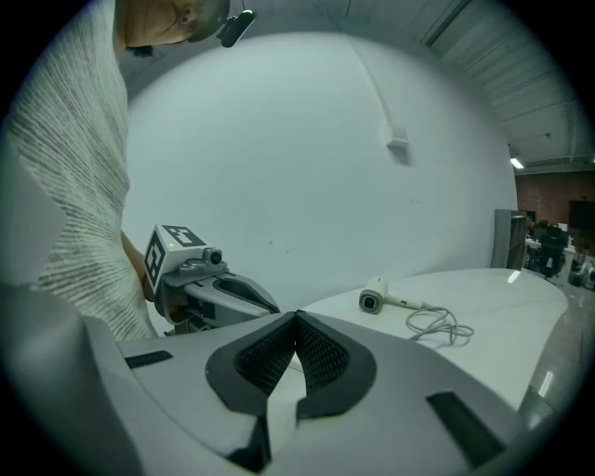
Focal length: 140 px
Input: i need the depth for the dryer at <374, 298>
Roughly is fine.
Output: 13 inches.
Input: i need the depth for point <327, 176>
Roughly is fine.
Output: 17 inches.
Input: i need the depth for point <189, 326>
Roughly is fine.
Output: 5 inches.
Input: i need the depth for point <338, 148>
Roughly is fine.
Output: 17 inches.
